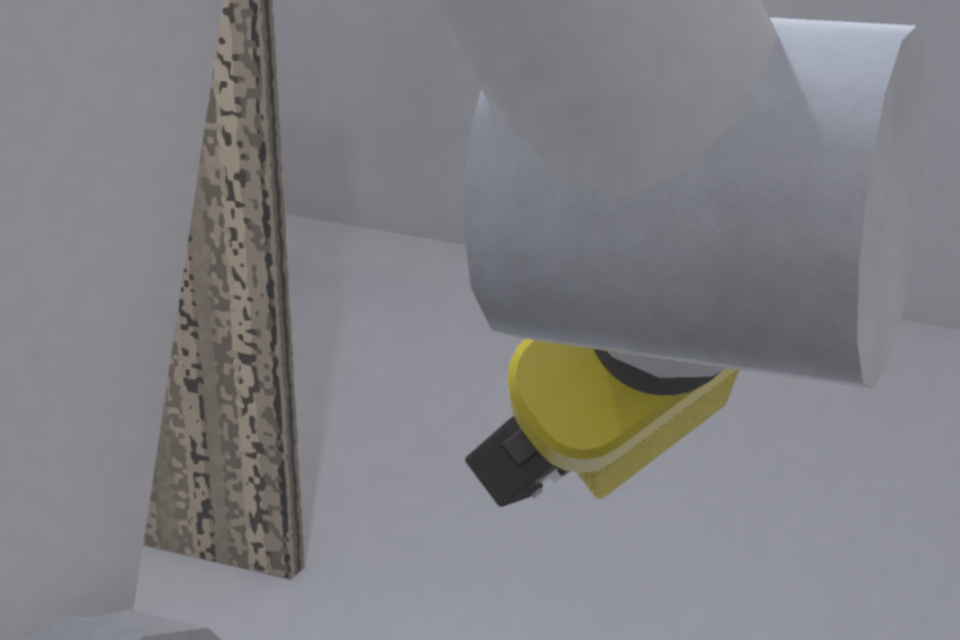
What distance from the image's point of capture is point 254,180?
2.29 meters

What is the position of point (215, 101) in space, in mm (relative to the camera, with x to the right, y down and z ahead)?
(-385, -318, 2279)

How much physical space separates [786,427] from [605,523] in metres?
0.55

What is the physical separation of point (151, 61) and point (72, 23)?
1.4cm

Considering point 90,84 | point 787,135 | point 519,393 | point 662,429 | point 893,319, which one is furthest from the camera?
point 662,429

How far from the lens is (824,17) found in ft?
11.49

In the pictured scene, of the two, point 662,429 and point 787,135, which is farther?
point 662,429

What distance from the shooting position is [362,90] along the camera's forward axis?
4234 millimetres

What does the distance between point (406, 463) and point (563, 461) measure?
2.42 m

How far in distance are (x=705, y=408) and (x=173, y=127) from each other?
0.42m

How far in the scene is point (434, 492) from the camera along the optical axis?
280.6 centimetres

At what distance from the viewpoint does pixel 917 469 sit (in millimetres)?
2871

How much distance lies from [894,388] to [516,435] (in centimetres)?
282.6

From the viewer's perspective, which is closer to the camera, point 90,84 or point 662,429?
point 90,84

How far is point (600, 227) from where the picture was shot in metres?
0.34

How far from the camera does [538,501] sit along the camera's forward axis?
2.77 meters

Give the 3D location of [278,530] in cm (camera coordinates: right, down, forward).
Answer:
(-32.0, 33.5, 248.9)

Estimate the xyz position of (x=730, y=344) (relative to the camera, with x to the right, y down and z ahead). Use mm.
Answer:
(56, 5, 351)

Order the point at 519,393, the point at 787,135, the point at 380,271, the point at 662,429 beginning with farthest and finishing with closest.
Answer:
the point at 380,271
the point at 662,429
the point at 519,393
the point at 787,135

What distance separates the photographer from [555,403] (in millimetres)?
503

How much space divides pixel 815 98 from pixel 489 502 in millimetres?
2465

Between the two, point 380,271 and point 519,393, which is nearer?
point 519,393

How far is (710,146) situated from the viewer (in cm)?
33.3
